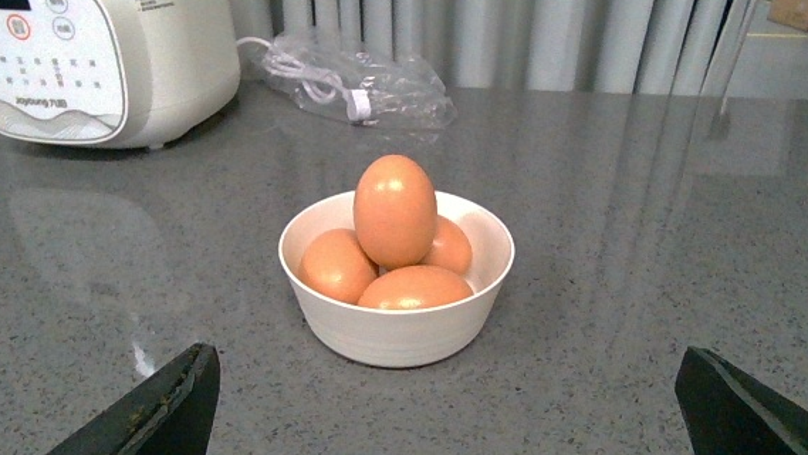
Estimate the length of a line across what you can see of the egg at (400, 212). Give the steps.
Actual size ≈ 4.0 cm
Edges: (354, 212), (436, 212)
Size in the image = 436 - 354 = 82 px
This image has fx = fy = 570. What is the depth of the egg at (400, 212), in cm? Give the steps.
Distance = focal length * actual size / size in the image = 570 * 4.0 / 82 = 27.8 cm
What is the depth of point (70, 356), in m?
0.28
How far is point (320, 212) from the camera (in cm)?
31.8
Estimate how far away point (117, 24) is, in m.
0.42
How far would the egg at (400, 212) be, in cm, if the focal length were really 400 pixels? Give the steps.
Distance = focal length * actual size / size in the image = 400 * 4.0 / 82 = 19.5 cm
